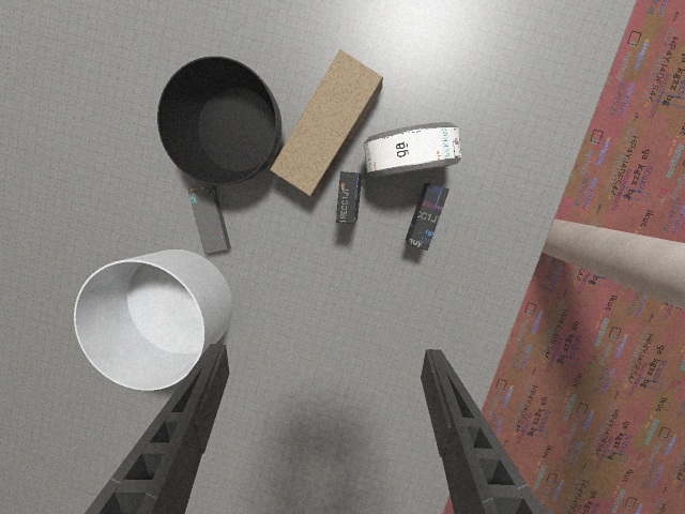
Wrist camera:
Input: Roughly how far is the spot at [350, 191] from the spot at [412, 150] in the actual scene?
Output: about 0.067 m
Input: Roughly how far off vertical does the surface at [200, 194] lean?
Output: about 90 deg
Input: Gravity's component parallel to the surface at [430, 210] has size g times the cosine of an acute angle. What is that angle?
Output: about 90 deg
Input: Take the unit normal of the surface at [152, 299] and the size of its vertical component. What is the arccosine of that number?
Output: about 0 deg
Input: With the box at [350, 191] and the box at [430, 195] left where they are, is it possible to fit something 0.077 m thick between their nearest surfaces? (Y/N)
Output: N
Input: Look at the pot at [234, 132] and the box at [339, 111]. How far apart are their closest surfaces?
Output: about 0.004 m
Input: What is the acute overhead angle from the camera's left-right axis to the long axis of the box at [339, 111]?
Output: about 57 deg
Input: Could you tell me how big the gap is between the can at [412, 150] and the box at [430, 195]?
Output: about 0.013 m
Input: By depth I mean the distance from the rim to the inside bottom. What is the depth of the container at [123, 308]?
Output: about 0.076 m
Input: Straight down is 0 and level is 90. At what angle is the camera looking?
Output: about 11 deg
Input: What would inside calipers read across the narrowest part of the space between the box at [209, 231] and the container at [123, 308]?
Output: about 0.008 m
